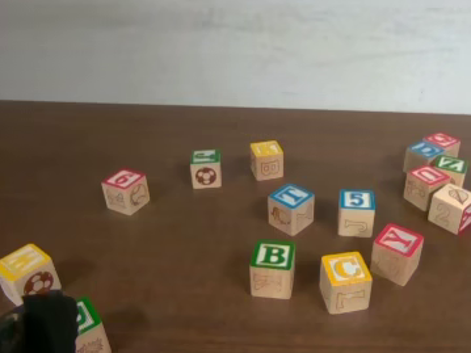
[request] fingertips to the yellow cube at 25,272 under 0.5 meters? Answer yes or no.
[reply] Yes.
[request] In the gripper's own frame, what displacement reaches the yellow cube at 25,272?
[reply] Left 0.187 meters, down 0.133 meters, forward 0.166 meters.
